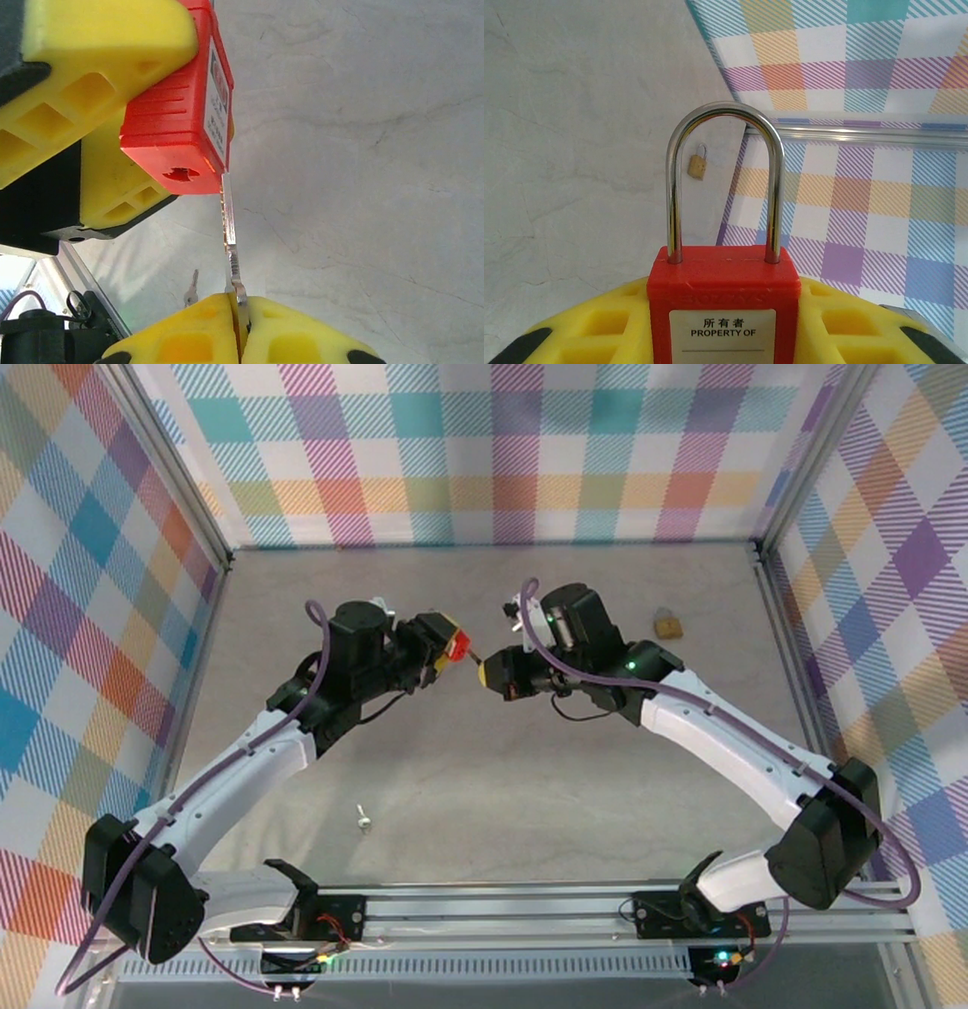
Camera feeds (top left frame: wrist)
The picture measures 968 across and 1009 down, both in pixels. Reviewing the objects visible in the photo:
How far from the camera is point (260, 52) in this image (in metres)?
0.464

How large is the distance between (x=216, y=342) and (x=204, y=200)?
380mm

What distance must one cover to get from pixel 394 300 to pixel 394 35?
0.265 meters

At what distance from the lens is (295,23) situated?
1.455ft

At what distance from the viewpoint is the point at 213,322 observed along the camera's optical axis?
0.075 meters

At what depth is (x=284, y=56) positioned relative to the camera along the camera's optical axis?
43.8 centimetres

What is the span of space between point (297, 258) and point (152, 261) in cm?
22.0

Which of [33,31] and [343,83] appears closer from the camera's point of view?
[33,31]

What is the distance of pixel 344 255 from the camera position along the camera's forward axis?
0.321 metres

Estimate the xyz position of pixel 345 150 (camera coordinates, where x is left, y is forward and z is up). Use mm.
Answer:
(-107, 352, 32)

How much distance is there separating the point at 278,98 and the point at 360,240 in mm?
200

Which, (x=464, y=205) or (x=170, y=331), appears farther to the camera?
(x=464, y=205)

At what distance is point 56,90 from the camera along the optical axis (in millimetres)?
70

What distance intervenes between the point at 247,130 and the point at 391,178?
0.190 meters

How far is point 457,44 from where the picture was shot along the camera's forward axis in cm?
32.0

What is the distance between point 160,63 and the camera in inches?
3.13

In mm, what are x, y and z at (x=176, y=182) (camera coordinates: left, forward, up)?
(20, 102, 0)

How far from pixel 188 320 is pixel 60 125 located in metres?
0.055

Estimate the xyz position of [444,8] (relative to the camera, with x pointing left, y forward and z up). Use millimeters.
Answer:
(-198, 337, 170)

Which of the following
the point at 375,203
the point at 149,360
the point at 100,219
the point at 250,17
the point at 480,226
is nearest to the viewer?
the point at 149,360

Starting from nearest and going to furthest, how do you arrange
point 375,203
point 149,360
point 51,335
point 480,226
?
1. point 149,360
2. point 480,226
3. point 375,203
4. point 51,335

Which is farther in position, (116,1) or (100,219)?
(100,219)

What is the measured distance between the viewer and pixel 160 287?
444mm
